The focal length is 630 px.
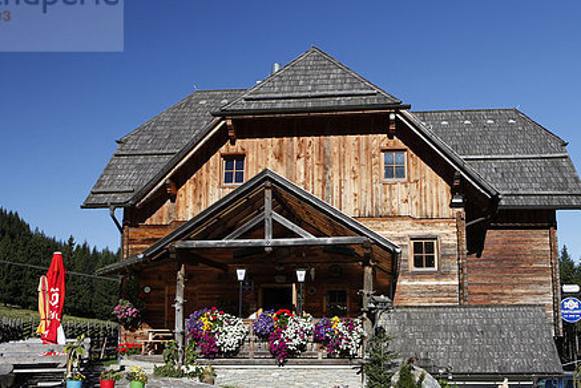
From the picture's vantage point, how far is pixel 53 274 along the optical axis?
14.4 m

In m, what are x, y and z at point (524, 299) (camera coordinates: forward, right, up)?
(23.37, 8.87, -4.00)

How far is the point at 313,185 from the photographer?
22299mm

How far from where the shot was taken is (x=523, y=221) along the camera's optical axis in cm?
2387

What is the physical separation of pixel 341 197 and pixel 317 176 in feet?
3.81

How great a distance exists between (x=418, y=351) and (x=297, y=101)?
993 centimetres

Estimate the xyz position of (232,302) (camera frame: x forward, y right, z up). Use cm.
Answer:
(2184, -202, -375)

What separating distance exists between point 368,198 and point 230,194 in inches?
247

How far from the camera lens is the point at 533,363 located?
15.9 metres

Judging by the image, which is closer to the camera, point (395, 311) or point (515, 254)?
point (395, 311)

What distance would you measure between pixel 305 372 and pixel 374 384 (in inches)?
76.5

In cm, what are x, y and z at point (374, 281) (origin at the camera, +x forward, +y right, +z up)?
(2110, 283, -294)

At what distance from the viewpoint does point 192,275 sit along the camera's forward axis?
73.5ft

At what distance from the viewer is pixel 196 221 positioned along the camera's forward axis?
17.4 metres

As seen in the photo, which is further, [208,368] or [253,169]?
[253,169]

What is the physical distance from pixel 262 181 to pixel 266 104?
18.0 feet

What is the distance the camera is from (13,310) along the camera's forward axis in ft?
251

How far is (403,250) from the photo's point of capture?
70.4 feet

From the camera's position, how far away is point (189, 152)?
2193 centimetres

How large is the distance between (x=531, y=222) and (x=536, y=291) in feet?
8.71
